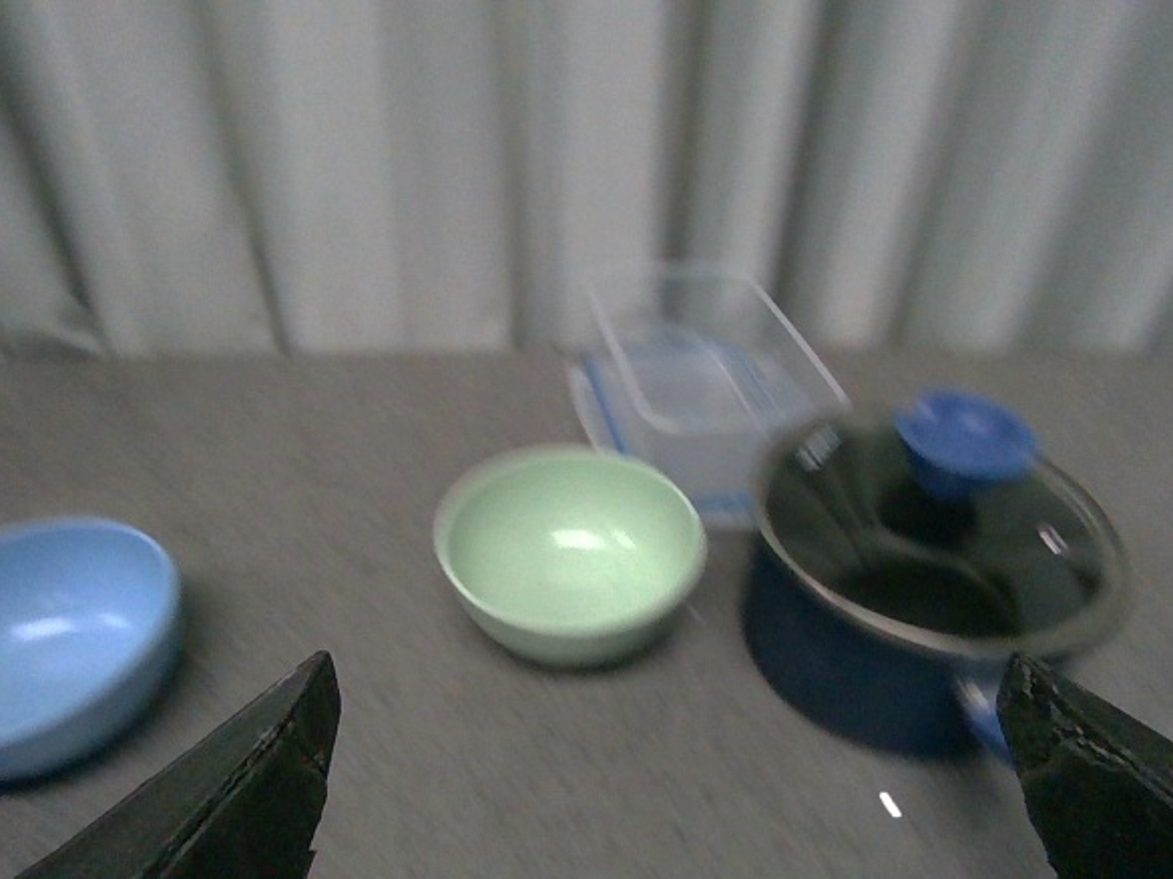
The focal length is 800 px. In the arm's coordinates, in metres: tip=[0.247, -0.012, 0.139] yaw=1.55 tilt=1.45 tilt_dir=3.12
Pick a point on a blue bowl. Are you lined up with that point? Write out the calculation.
Blue bowl: at (61, 607)
Going straight down, the gripper lands: below the image
Error right in the image ≈ -0.286 m
Error up in the image ≈ 0.230 m
Image right, in the arm's axes = (cos(yaw), sin(yaw)) = (cos(1.55), sin(1.55)) = (0.021, 1.000)
Image up, in the arm's axes = (-sin(yaw), cos(yaw)) = (-1.000, 0.021)
Move = error right × image right + error up × image up = -0.286 × (0.021, 1.000) + 0.230 × (-1.000, 0.021) = (-0.236, -0.281) m
Target = tip + move = (0.247, -0.012) + (-0.236, -0.281) = (0.011, -0.293) m
Length of the move = √((-0.236)² + (-0.281)²) = 0.367 m
Lined up (within 0.02 m)? 0.367 ≥ 0.02, so no
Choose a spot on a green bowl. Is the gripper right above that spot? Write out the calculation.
Green bowl: at (571, 546)
Going straight down, the gripper lands: below the image
Error right in the image ≈ -0.018 m
Error up in the image ≈ 0.290 m
Image right, in the arm's axes = (cos(yaw), sin(yaw)) = (cos(1.55), sin(1.55)) = (0.021, 1.000)
Image up, in the arm's axes = (-sin(yaw), cos(yaw)) = (-1.000, 0.021)
Move = error right × image right + error up × image up = -0.018 × (0.021, 1.000) + 0.290 × (-1.000, 0.021) = (-0.290, -0.012) m
Target = tip + move = (0.247, -0.012) + (-0.290, -0.012) = (-0.043, -0.024) m
Length of the move = √((-0.290)² + (-0.012)²) = 0.290 m
Lined up (within 0.02 m)? 0.290 ≥ 0.02, so no
